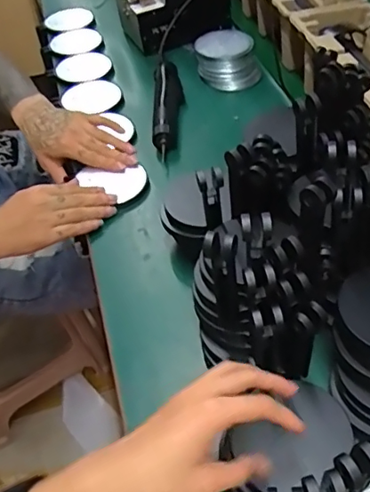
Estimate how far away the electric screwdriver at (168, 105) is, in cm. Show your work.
Edge pixels: (169, 61), (163, 162)
True span parallel to the image plane ≈ 15.9 cm
Span in pixels = √((169 - 163)² + (162 - 61)²) = 101 px
Focal length ≈ 520 px
Depth = focal length × true span / span in pixels = 520 × 15.9 / 101 = 81.9 cm
